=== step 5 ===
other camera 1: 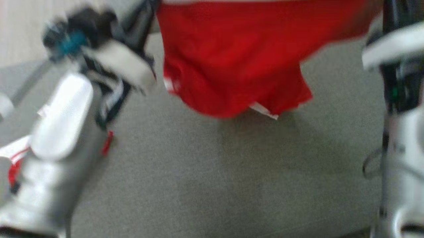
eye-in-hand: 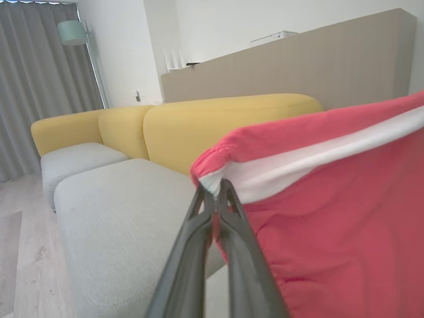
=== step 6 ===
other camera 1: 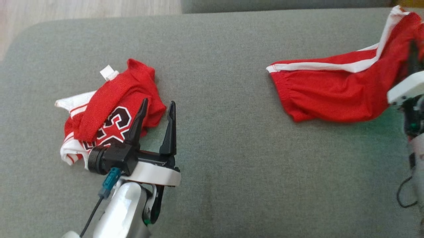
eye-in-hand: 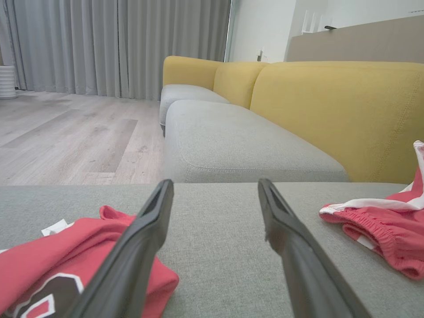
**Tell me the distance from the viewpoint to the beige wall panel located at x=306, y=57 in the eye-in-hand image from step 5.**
838 mm

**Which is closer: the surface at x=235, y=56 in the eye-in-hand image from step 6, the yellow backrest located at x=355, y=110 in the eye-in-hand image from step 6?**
the yellow backrest located at x=355, y=110 in the eye-in-hand image from step 6

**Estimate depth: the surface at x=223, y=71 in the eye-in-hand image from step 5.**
1197 mm

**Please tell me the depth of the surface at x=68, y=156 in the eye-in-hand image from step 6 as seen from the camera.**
1253 mm

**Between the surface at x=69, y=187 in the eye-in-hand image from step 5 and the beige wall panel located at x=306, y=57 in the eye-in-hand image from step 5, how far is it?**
1233 mm

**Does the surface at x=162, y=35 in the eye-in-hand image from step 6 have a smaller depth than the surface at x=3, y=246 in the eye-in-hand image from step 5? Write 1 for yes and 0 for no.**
0

